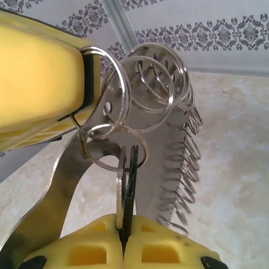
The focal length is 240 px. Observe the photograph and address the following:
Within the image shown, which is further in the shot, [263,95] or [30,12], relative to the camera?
[30,12]

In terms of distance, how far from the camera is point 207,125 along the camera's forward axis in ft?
1.462

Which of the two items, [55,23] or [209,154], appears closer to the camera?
[209,154]

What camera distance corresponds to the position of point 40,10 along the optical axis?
62.6cm

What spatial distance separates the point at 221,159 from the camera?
37.4 centimetres

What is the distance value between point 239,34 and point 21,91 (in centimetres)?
54.5

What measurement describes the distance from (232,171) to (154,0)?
1.578 ft

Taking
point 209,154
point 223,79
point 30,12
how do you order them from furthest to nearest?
1. point 30,12
2. point 223,79
3. point 209,154

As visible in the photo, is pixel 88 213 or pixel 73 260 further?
pixel 88 213

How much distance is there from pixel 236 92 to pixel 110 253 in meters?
0.481

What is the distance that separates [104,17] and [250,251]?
0.702 meters

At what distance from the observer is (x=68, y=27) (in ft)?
2.221

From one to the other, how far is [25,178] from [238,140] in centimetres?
49.2

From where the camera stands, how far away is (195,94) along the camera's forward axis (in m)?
0.542

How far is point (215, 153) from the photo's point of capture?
0.388 meters

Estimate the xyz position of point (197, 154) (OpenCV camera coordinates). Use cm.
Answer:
(10.2, 3.2, 40.2)

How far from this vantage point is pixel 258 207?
29.5 centimetres

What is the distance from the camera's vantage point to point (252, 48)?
50.3 centimetres

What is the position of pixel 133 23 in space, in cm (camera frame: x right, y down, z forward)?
(-0.5, -33.6, 73.5)

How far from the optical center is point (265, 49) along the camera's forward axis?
48.4 centimetres

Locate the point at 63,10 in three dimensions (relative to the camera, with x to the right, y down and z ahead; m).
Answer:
(-0.194, -0.341, 0.659)

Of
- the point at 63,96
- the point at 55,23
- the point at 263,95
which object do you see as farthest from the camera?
the point at 55,23

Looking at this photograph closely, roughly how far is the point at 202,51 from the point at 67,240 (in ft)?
2.018
